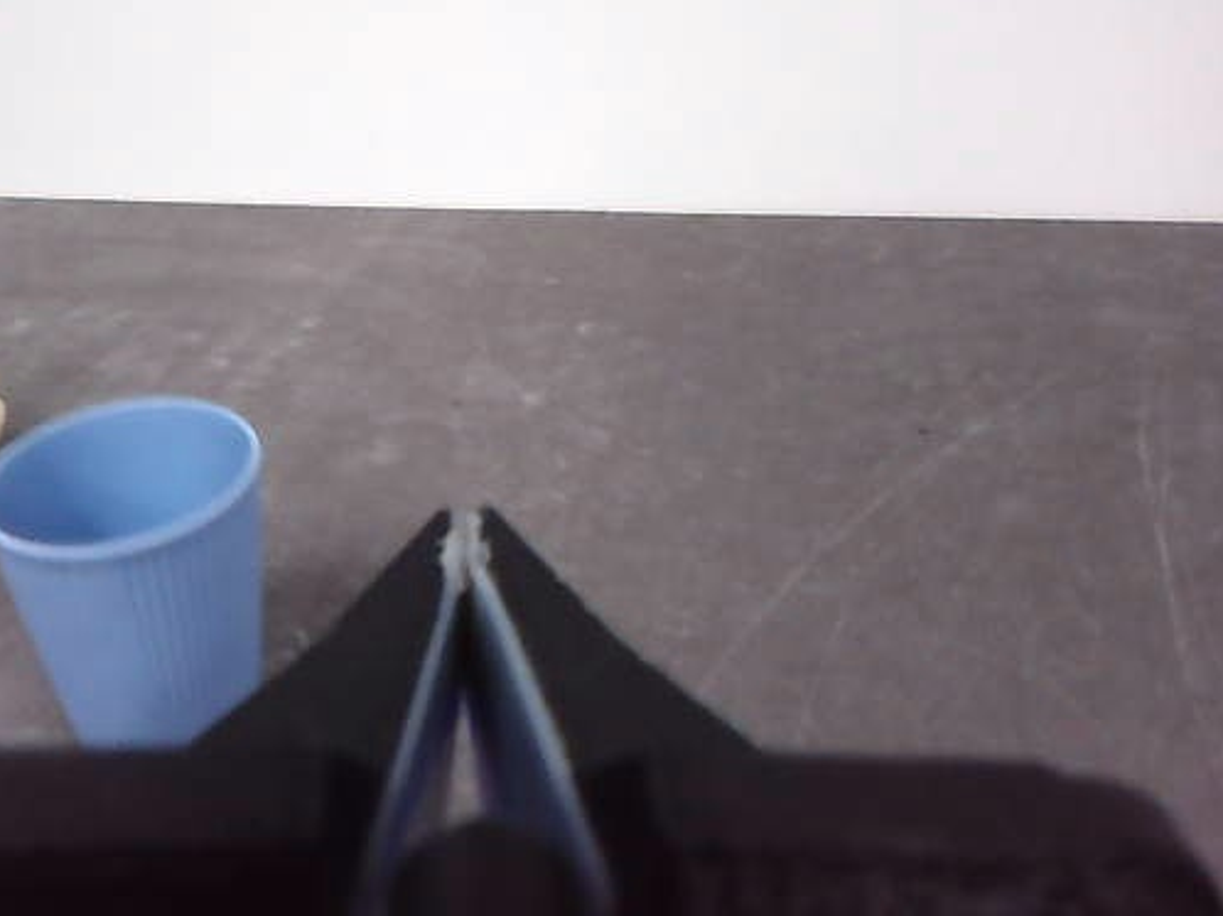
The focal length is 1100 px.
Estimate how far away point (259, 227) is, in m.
0.81
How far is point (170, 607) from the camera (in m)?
0.30
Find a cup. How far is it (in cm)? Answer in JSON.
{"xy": [116, 512], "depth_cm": 36.1}
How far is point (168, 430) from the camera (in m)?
0.36
